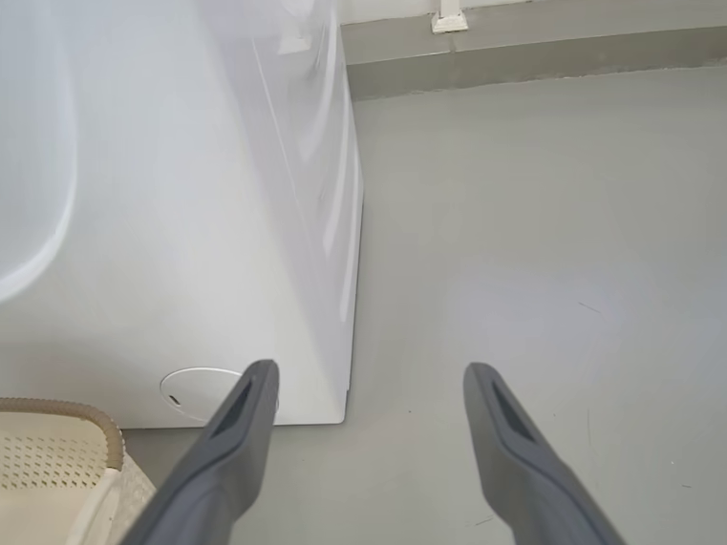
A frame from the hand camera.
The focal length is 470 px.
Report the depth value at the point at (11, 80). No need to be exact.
Somewhere near 9 in.
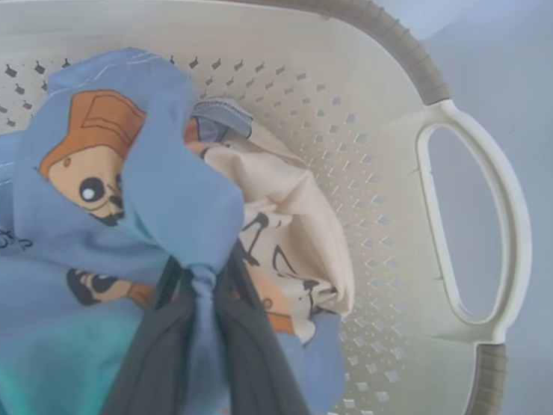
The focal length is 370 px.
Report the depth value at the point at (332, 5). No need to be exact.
Somewhere near 6 in.
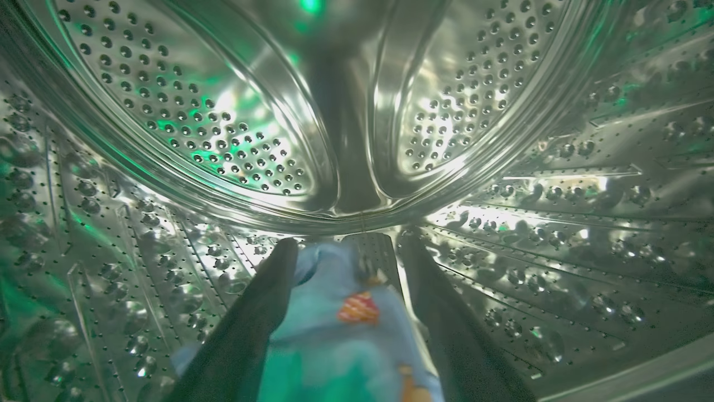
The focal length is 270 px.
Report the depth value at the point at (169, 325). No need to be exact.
Somewhere near 8 in.
